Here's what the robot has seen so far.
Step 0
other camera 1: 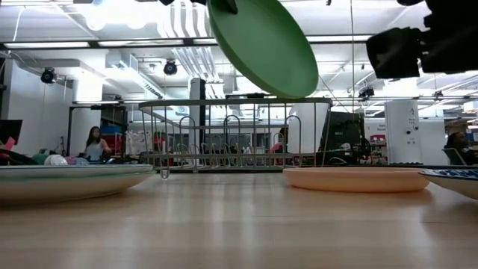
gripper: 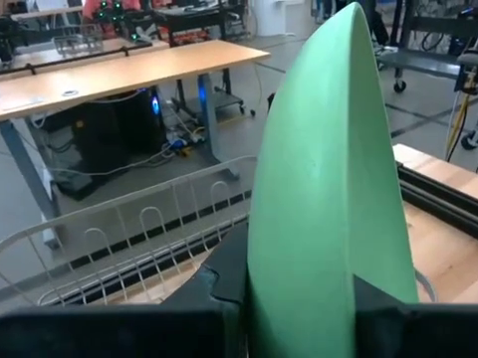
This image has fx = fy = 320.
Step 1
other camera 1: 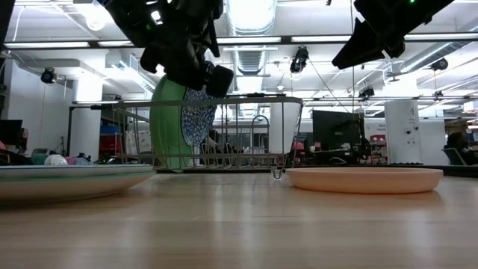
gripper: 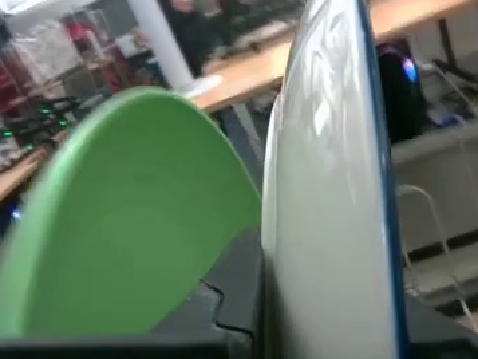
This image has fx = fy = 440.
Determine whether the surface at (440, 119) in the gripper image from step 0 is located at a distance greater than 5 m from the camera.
no
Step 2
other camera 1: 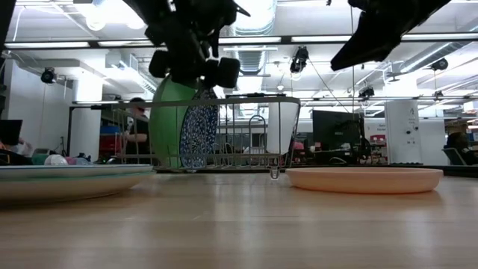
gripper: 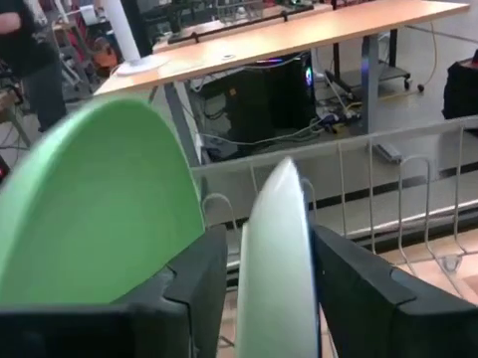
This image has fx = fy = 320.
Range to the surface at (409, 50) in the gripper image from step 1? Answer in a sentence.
Seen from the camera, the surface at (409, 50) in the gripper image from step 1 lies at a depth of 2.35 m.
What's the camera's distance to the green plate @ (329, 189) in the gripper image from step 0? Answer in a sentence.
The range from the camera to the green plate @ (329, 189) in the gripper image from step 0 is 0.06 m.
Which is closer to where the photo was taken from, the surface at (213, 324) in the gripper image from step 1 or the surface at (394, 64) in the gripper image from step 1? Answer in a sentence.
Weighing the surface at (213, 324) in the gripper image from step 1 against the surface at (394, 64) in the gripper image from step 1 for camera distance, the nearer is the surface at (213, 324) in the gripper image from step 1.
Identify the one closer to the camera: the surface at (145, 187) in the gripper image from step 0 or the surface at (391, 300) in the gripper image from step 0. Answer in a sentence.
Measured from the camera, the closer of the surface at (145, 187) in the gripper image from step 0 and the surface at (391, 300) in the gripper image from step 0 is the surface at (391, 300) in the gripper image from step 0.
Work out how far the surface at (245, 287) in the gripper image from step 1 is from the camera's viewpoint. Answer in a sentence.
The camera is separated from the surface at (245, 287) in the gripper image from step 1 by 0.07 m.
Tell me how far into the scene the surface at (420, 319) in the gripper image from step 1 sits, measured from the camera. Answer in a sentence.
The range from the camera to the surface at (420, 319) in the gripper image from step 1 is 0.06 m.
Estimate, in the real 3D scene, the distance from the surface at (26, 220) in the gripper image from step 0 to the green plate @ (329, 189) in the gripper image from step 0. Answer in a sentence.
Measured in 3D, the distance from the surface at (26, 220) in the gripper image from step 0 to the green plate @ (329, 189) in the gripper image from step 0 is 2.42 m.
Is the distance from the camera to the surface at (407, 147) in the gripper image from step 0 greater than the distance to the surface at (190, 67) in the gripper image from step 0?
no
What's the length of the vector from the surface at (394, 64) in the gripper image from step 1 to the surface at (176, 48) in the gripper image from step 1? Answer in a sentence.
As the crow flies, the surface at (394, 64) in the gripper image from step 1 to the surface at (176, 48) in the gripper image from step 1 is 1.17 m.
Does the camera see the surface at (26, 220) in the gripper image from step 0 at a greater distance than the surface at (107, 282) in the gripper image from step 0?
yes
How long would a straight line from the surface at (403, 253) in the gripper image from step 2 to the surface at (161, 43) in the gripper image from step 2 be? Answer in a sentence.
The straight-line distance between the surface at (403, 253) in the gripper image from step 2 and the surface at (161, 43) in the gripper image from step 2 is 2.26 m.
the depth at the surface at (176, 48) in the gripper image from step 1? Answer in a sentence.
The surface at (176, 48) in the gripper image from step 1 sits 1.80 m from the camera.
